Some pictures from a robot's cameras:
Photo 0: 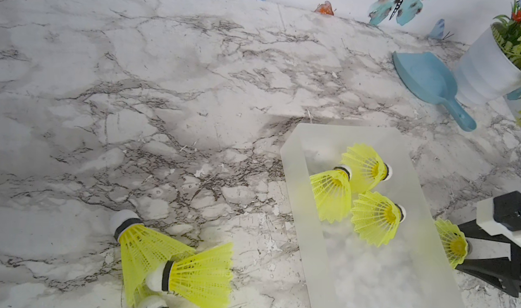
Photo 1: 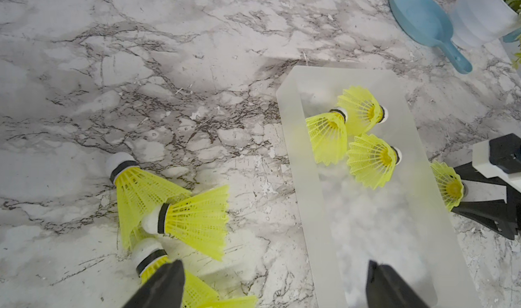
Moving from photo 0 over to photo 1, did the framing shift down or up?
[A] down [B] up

[A] down

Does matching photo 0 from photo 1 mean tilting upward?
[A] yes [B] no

[A] yes

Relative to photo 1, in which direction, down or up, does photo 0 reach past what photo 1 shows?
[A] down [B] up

[B] up

